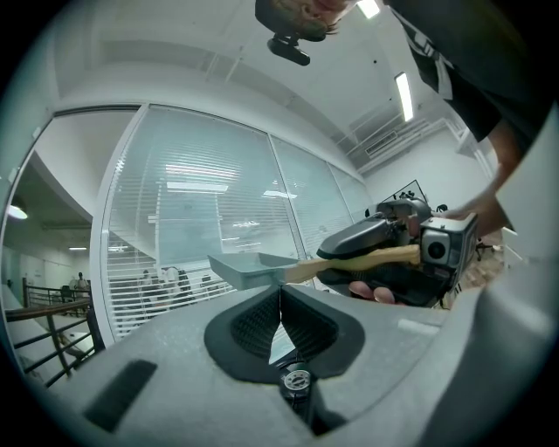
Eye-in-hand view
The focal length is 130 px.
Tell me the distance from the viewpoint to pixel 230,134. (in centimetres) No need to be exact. 88
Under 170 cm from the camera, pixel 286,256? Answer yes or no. yes
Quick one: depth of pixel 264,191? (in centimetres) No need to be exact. 90
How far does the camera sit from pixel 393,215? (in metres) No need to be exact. 0.15
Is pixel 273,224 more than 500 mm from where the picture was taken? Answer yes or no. yes
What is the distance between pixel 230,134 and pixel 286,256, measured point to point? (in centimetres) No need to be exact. 100
